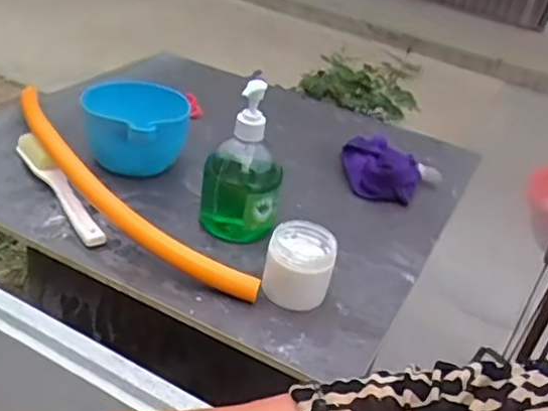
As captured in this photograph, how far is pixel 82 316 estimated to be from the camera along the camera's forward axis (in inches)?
28.38

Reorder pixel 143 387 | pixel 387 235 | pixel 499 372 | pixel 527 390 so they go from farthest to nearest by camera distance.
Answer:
pixel 387 235 > pixel 143 387 > pixel 499 372 > pixel 527 390

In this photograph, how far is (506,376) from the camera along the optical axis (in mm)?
330

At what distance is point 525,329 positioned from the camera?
163.8cm

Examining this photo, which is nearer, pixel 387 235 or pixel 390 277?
pixel 390 277

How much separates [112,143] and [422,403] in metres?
0.543

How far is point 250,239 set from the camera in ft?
2.310

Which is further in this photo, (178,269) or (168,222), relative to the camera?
(168,222)

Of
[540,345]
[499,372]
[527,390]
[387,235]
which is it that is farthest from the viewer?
[540,345]

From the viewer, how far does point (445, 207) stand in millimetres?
921

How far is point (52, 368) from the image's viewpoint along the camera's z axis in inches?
22.93

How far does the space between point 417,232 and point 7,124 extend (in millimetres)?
574

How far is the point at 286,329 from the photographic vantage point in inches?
23.40

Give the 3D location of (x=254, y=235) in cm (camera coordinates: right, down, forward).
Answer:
(-2.2, 3.3, 70.2)

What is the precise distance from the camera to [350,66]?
1887 mm

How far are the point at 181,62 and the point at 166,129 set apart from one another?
19.68 inches

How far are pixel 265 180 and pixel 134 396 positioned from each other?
0.274 metres

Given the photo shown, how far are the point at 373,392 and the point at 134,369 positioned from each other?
0.976 ft

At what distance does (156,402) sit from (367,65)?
1370 mm

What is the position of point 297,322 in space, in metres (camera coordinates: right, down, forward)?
(0.023, 0.113, 0.607)

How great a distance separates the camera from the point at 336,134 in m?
1.071

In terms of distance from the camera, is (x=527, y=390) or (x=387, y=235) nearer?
(x=527, y=390)

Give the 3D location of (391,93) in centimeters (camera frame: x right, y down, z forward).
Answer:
(31.1, -29.8, 174.5)
